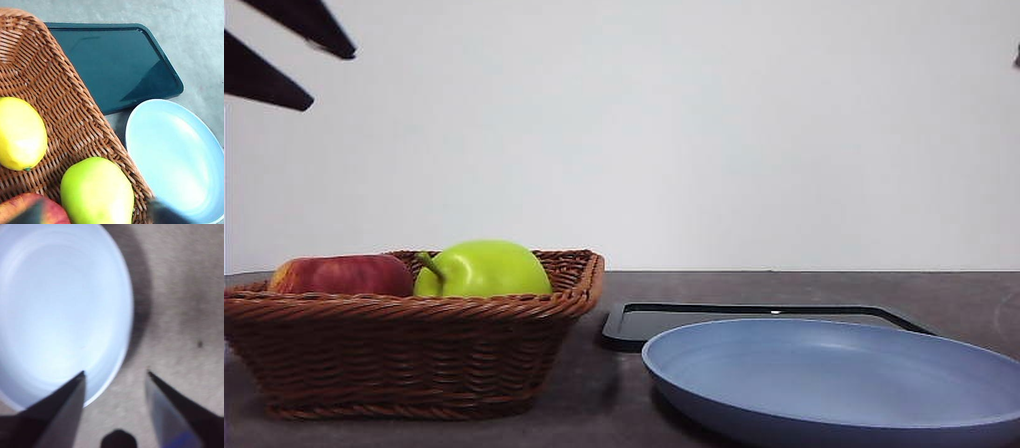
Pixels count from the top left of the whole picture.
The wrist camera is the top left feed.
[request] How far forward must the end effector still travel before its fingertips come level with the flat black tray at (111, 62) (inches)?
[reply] 14.9
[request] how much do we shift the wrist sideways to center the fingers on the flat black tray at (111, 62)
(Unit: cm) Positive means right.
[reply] 2.2
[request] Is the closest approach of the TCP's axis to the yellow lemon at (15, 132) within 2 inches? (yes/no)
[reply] No
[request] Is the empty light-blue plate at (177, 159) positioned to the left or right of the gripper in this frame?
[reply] right
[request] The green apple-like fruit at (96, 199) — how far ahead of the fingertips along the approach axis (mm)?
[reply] 112
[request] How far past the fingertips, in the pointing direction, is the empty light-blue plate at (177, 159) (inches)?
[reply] 11.9
